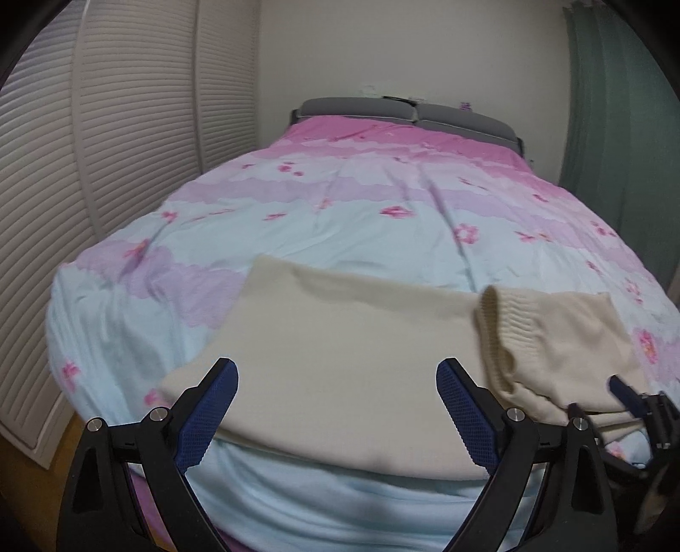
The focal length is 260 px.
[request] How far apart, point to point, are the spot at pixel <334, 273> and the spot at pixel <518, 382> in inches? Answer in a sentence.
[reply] It comes to 10.3 inches.
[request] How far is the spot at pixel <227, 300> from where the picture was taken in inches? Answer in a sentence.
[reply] The camera is 12.8 inches from the spot at pixel <227, 300>.
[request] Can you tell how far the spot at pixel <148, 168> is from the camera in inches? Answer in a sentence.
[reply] Its depth is about 38.9 inches.
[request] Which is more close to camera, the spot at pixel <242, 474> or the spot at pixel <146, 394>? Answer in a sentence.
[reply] The spot at pixel <242, 474> is closer to the camera.
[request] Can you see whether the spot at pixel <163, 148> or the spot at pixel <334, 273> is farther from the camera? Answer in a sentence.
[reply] The spot at pixel <163, 148> is farther.
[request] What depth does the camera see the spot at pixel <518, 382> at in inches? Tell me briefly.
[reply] 7.8 inches.
